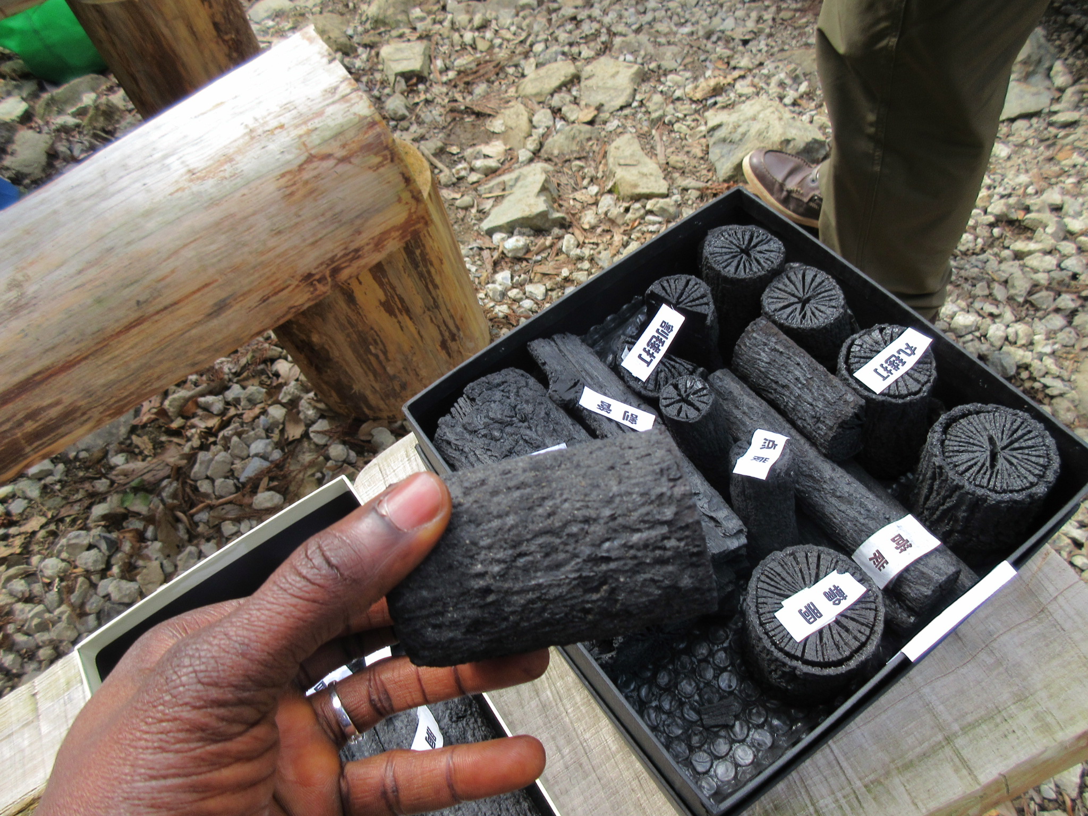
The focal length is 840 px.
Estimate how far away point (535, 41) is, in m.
1.539
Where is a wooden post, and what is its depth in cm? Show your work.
Location: (393, 319)
Opposite edges: (330, 406), (451, 230)
Span in the image = √((451 - 330)² + (406 - 230)²) = 214 px
Real span ≈ 24.7 cm
Distance from the camera = focal length · real span / span in the image = 840 · 24.7 / 214 = 97.0 cm
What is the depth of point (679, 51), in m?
1.486
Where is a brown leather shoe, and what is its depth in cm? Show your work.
Location: (785, 184)
Opposite edges: (749, 153), (818, 213)
Span in the image = √((818 - 749)² + (213 - 153)²) = 91 px
Real span ≈ 13.0 cm
Distance from the camera = focal length · real span / span in the image = 840 · 13.0 / 91 = 120.0 cm
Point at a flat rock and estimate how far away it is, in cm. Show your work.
Location: (758, 134)
Opposite edges: (707, 137), (821, 133)
Span in the image = √((821 - 707)² + (137 - 133)²) = 114 px
Real span ≈ 17.6 cm
Distance from the camera = focal length · real span / span in the image = 840 · 17.6 / 114 = 129.7 cm
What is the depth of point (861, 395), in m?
0.744
